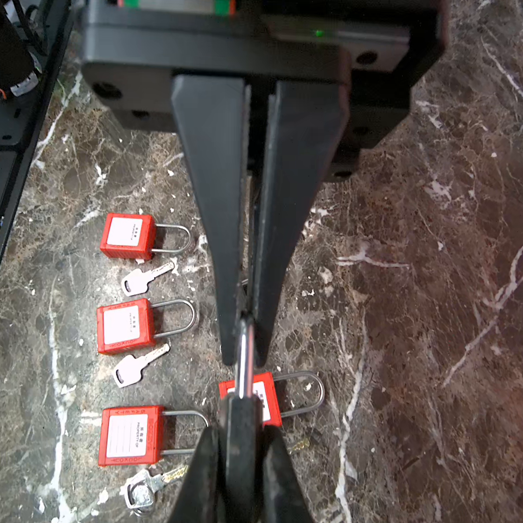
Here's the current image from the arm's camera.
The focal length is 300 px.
Looking down the gripper's axis, the fingertips are behind the padlock shackle at x=167, y=226 by 0.235 metres.
To line up with the small key at x=129, y=369, the gripper must shift left.
The arm's lateral step to align the jaws with the padlock shackle at x=167, y=226 is 0.068 metres to the left.
The small key at x=129, y=369 has a depth from the camera of 0.268 metres.
